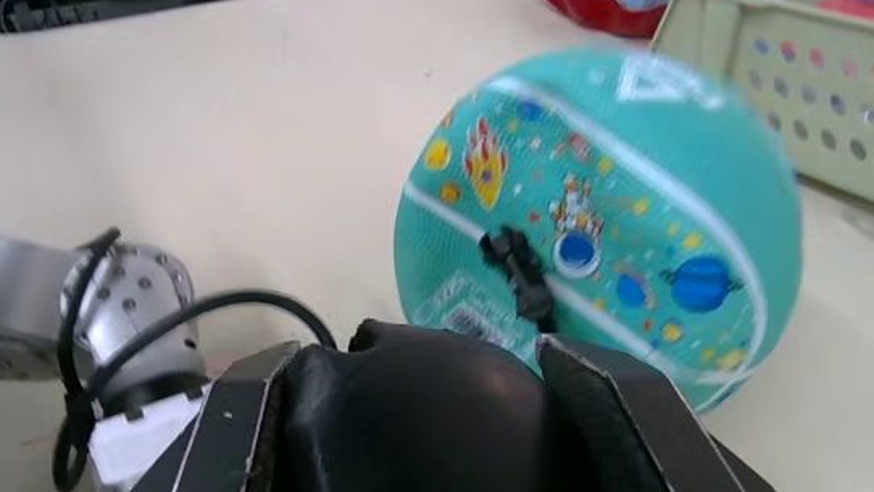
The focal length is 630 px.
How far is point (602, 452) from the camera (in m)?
0.073
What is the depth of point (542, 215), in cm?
26.2
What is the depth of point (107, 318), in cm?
26.3
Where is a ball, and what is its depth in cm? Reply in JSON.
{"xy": [649, 187], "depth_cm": 22.7}
